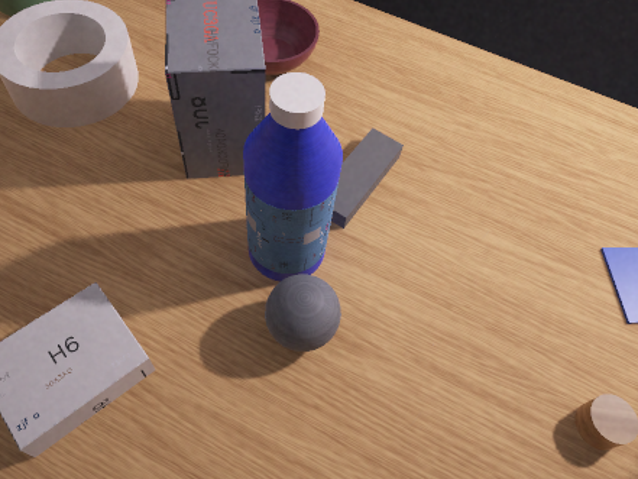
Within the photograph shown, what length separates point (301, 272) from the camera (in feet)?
1.386

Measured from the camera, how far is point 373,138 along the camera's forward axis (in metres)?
0.486

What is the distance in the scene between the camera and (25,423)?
1.121 feet

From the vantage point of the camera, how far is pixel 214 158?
0.450 metres

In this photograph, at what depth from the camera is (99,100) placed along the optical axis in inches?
18.68

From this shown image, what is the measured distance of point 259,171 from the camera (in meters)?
0.324

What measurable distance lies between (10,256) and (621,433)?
0.449 metres

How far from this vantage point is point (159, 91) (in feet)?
1.691

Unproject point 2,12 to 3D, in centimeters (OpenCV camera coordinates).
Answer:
(-32.1, -23.0, 54.5)

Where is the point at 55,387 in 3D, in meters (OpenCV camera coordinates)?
(-0.165, 0.092, 0.353)

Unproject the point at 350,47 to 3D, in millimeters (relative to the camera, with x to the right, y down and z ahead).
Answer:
(33, -200, 566)

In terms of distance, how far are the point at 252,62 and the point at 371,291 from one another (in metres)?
0.192

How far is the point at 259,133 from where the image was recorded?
12.61 inches

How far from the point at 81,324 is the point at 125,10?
1.170 feet

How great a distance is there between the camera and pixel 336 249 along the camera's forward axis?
449 millimetres
